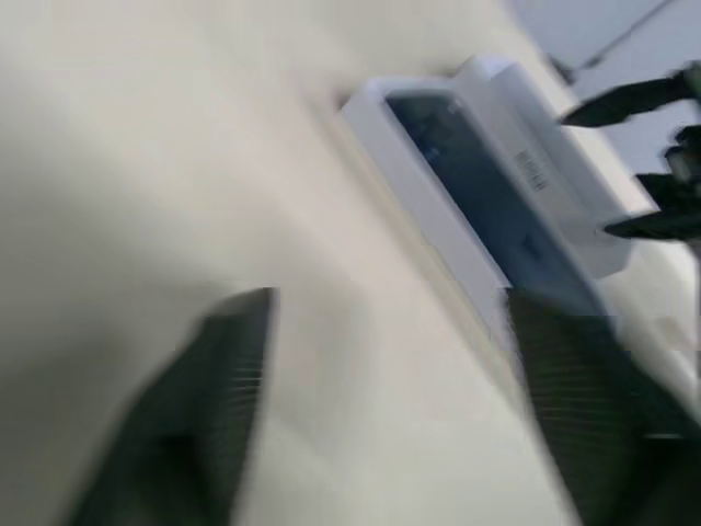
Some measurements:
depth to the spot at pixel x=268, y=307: 8 cm
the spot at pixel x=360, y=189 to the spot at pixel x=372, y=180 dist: 1 cm
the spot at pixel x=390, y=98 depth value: 19 cm
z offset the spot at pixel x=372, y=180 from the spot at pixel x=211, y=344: 11 cm
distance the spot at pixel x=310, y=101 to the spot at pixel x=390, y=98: 4 cm
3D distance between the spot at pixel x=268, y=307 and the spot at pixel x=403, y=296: 8 cm
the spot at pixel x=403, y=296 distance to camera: 16 cm
